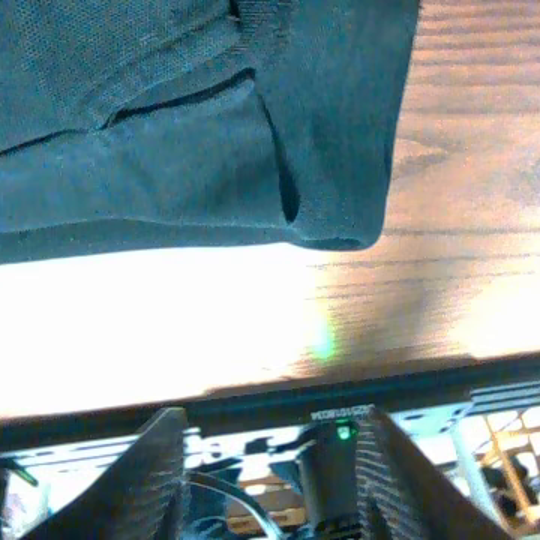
the black garment at x=30, y=129 sideways correction: left by 3.1 in
Cam-frame TCP up/down to face the black garment at x=30, y=129: up
the black garment at x=30, y=129 depth along approach from fingertips: 3.5 in
